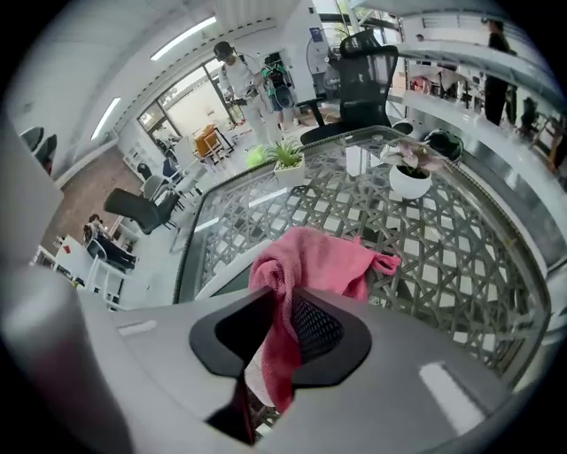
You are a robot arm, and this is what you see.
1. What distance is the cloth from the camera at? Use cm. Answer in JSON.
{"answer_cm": 12.1}
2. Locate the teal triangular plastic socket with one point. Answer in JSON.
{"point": null}
